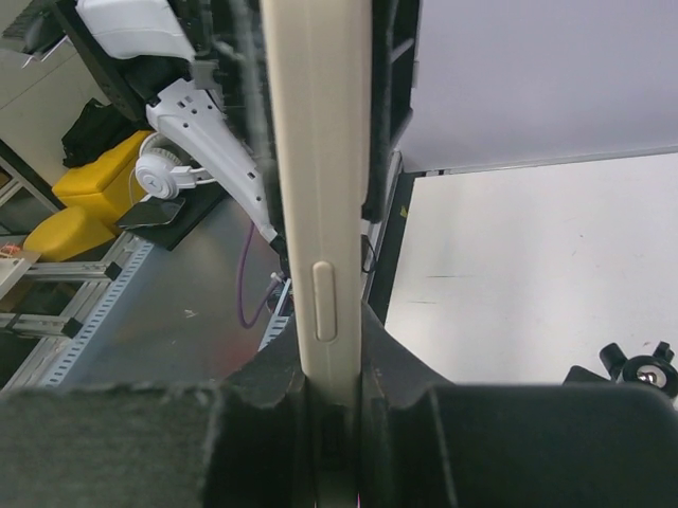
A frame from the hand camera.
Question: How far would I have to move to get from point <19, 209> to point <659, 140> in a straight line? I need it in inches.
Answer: Point <659, 140> lies at a distance from point <19, 209> of about 128.2 inches.

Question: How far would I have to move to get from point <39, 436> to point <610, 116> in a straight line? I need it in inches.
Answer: Point <610, 116> lies at a distance from point <39, 436> of about 29.5 inches.

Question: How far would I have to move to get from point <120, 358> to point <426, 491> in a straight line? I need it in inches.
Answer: Point <426, 491> lies at a distance from point <120, 358> of about 27.7 inches.

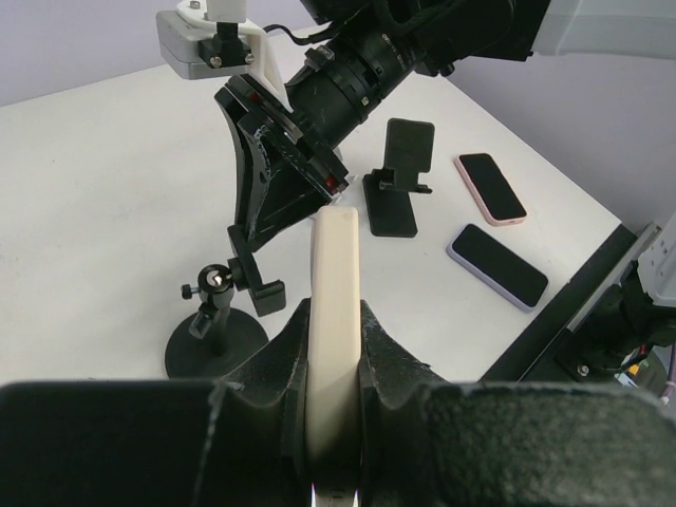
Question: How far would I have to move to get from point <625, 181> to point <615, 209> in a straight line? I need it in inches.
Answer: Point <615, 209> lies at a distance from point <625, 181> of about 2.4 inches.

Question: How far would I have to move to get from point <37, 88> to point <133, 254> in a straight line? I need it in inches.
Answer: Point <133, 254> lies at a distance from point <37, 88> of about 12.8 inches.

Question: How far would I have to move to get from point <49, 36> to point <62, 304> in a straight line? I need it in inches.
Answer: Point <62, 304> lies at a distance from point <49, 36> of about 15.2 inches.

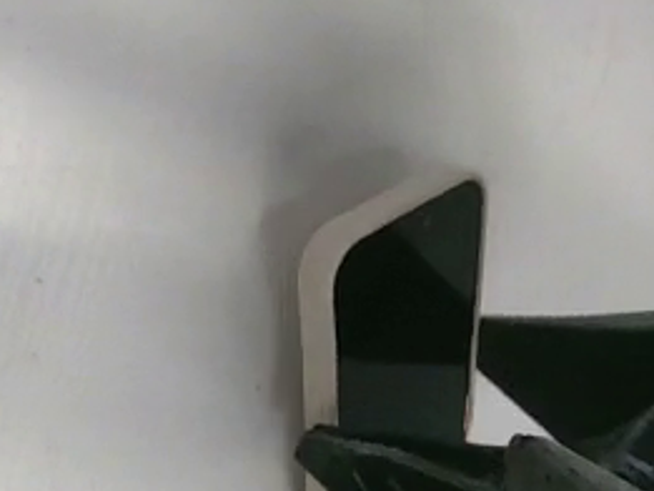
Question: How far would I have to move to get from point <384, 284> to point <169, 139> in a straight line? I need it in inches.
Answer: Point <169, 139> lies at a distance from point <384, 284> of about 3.2 inches.

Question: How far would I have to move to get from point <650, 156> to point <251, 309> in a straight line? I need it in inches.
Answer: Point <251, 309> lies at a distance from point <650, 156> of about 8.9 inches.

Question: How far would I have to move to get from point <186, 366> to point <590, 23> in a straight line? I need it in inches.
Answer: Point <590, 23> lies at a distance from point <186, 366> of about 8.1 inches.

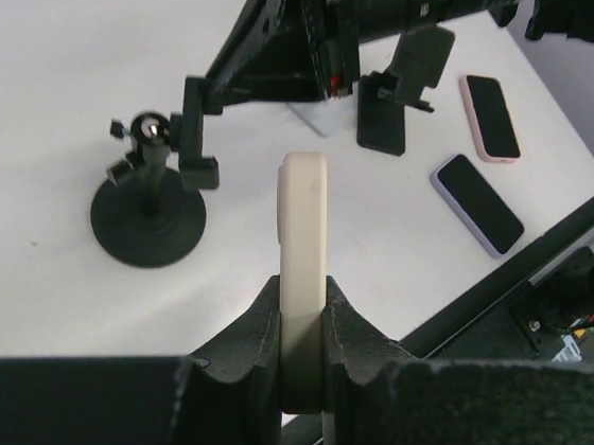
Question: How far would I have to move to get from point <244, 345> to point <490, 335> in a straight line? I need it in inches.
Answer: Point <490, 335> lies at a distance from point <244, 345> of about 20.3 inches.

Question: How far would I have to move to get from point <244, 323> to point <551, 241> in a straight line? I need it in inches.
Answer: Point <551, 241> lies at a distance from point <244, 323> of about 25.6 inches.

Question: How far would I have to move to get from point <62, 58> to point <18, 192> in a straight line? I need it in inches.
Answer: Point <18, 192> lies at a distance from point <62, 58> of about 6.3 inches.

